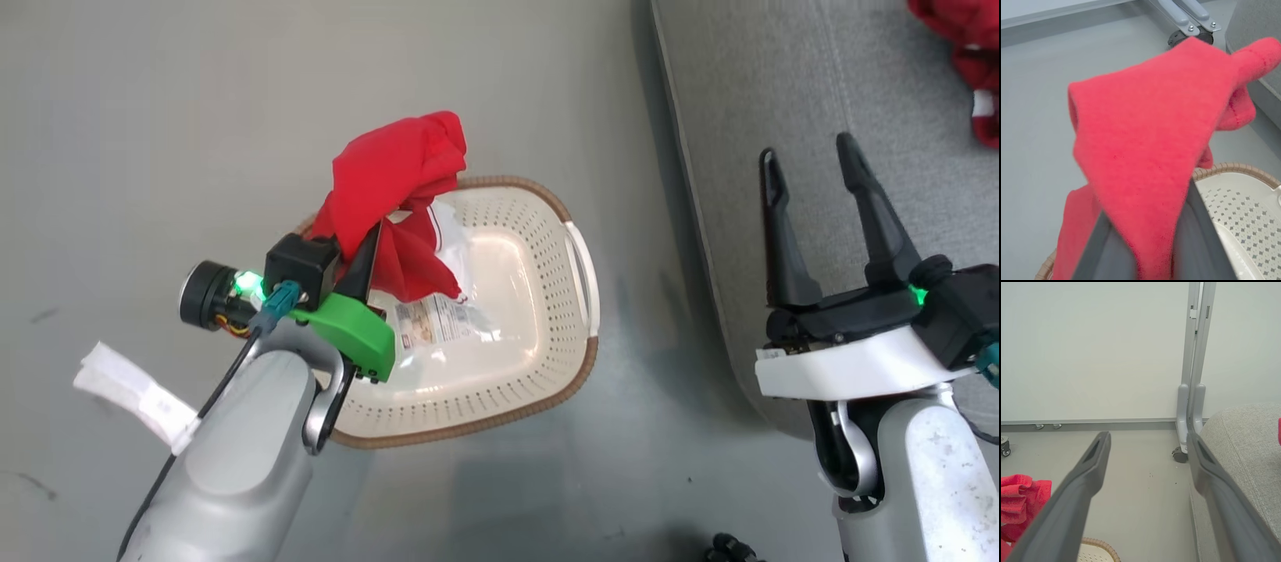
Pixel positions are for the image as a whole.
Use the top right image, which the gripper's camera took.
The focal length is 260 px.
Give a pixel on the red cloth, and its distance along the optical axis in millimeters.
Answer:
(1147, 138), 79 millimeters

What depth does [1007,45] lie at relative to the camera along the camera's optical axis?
2.050 feet

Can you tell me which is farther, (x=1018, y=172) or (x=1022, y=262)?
(x=1018, y=172)

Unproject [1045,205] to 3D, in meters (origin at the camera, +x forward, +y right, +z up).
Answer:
(0.423, -0.155, -0.106)

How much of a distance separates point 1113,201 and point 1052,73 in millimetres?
576

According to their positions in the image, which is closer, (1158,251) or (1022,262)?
(1158,251)

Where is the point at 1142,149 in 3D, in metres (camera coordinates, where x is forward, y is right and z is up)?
(0.077, 0.000, -0.003)

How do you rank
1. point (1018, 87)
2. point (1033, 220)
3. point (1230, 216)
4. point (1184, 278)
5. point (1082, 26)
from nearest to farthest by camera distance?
point (1184, 278) < point (1230, 216) < point (1033, 220) < point (1018, 87) < point (1082, 26)

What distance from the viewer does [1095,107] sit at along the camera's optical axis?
85 mm

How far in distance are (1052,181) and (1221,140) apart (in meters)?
0.330

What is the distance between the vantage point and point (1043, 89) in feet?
1.824

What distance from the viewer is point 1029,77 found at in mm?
572

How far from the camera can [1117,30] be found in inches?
27.15

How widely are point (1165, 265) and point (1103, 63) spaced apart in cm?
60.1

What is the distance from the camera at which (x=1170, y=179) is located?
0.073 m

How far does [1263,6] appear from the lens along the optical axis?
399 millimetres

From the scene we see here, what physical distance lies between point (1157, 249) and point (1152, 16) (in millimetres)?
779

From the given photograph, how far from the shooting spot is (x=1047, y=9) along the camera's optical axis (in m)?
0.586
